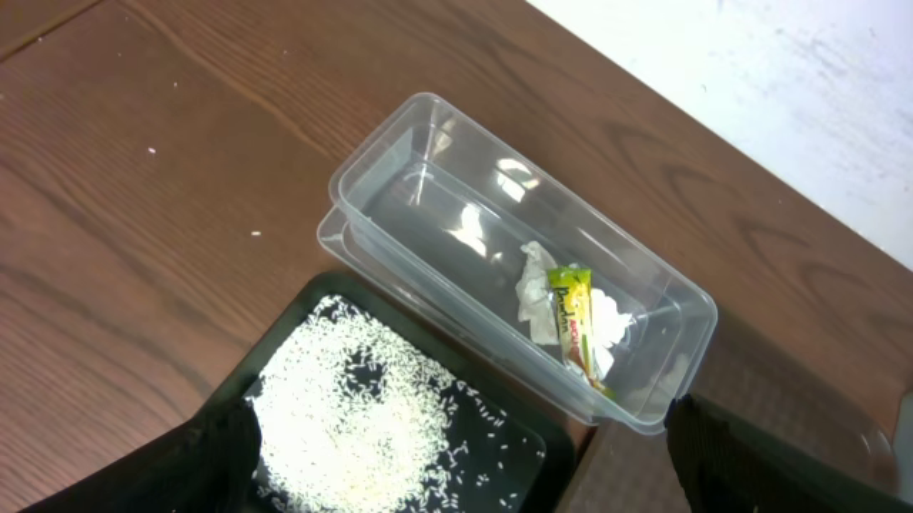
Projected onto the approach axis, the distance from the fingertips to the black tray near 534,476 comes to 8.3 inches.
To center on the black tray near 534,476, the arm must translate right.
From the hand camera's perspective, the black tray near 534,476 is offset from the gripper centerline by 11.1 inches down.
